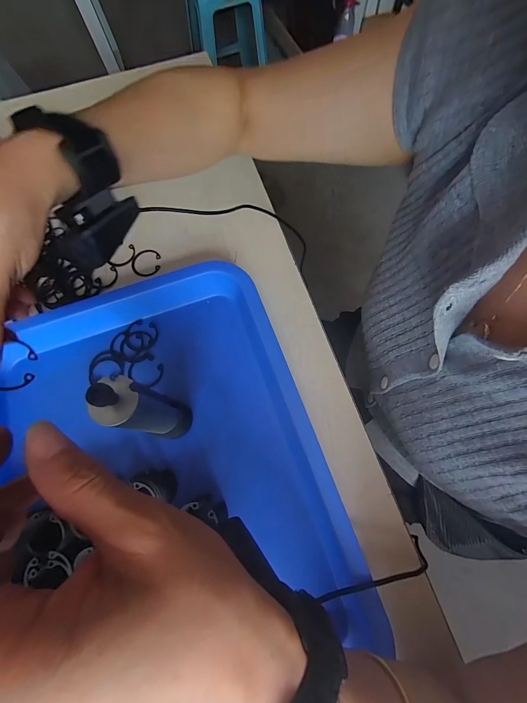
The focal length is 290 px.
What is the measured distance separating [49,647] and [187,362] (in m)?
0.25

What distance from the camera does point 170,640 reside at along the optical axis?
86 millimetres

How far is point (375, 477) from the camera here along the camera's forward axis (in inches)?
10.79

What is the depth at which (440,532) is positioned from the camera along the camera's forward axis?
376 mm

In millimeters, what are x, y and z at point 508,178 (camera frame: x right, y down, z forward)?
(134, -95, 160)

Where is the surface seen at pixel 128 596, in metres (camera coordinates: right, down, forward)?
(-0.040, 0.073, 0.087)

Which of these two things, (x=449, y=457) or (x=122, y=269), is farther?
(x=122, y=269)

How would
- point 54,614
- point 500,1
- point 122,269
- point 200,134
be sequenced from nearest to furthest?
point 54,614 < point 500,1 < point 200,134 < point 122,269

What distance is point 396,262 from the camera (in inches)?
9.83

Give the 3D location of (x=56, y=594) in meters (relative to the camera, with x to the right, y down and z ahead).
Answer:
(-0.059, 0.070, 0.084)

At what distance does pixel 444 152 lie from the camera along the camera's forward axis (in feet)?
0.63

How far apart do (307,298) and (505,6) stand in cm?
23.0

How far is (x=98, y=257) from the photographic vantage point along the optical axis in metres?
0.22

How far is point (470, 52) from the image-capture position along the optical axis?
159 mm

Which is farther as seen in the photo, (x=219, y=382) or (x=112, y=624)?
(x=219, y=382)

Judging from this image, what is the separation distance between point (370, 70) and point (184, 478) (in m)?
0.37

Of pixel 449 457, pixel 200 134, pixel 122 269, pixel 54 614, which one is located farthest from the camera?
pixel 122 269

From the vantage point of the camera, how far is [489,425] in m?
0.19

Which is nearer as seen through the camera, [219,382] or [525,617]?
[219,382]

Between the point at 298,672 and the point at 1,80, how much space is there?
74.1 centimetres

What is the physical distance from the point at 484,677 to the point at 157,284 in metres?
0.40

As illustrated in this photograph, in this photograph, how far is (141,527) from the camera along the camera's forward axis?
3.90 inches

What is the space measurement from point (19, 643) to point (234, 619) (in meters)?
0.06
